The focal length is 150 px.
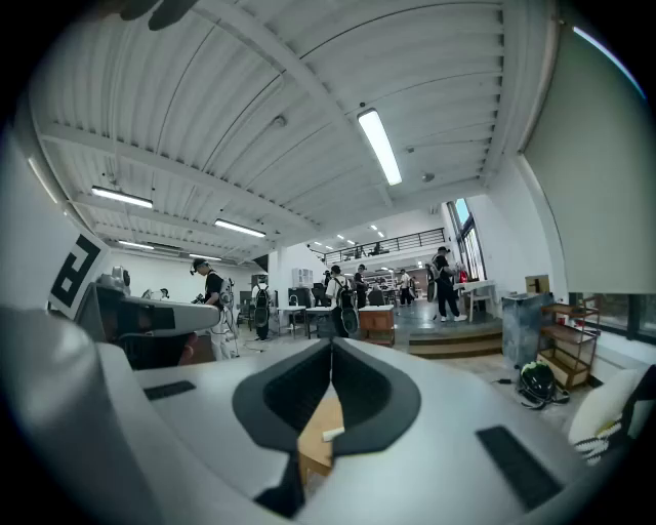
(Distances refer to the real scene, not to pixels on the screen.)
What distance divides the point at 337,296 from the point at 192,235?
4.32m

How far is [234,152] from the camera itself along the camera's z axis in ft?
4.89

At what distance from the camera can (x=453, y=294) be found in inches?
101.17

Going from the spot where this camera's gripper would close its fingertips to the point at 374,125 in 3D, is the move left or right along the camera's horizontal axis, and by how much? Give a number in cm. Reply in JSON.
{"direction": "right", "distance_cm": 39.3}

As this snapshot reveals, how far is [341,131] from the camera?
1360mm

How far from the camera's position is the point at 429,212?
14.143ft

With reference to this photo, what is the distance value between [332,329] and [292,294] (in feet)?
5.04

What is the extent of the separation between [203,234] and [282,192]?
2900 mm

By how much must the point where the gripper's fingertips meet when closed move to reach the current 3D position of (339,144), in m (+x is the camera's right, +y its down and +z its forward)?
(0.107, -1.513, 1.514)

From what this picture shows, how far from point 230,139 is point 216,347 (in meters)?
2.59

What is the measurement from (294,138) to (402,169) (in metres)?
1.61

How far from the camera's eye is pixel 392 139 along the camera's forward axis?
1.55 metres

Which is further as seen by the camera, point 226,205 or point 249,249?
point 249,249

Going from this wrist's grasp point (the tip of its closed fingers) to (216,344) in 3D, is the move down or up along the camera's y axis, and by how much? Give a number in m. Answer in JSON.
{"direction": "down", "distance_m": 1.028}

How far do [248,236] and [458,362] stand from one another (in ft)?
16.80

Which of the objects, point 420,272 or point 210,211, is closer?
point 210,211

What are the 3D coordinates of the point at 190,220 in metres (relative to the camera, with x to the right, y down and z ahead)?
(-3.245, -0.975, 2.765)

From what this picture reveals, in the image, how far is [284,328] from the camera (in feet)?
13.21

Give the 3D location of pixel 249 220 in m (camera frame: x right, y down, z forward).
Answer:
(-1.886, -0.978, 3.263)

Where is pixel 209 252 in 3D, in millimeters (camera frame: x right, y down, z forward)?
(-3985, -349, 4303)

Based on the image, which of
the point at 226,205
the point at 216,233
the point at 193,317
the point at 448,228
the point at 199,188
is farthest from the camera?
the point at 448,228

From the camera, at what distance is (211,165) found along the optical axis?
1591mm

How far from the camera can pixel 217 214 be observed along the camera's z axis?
9.156ft

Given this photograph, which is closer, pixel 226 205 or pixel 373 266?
pixel 226 205

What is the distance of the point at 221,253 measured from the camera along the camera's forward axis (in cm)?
452.8

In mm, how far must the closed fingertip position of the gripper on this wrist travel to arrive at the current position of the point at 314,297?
4538

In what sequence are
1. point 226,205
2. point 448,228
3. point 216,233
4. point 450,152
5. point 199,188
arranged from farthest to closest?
1. point 448,228
2. point 216,233
3. point 226,205
4. point 199,188
5. point 450,152
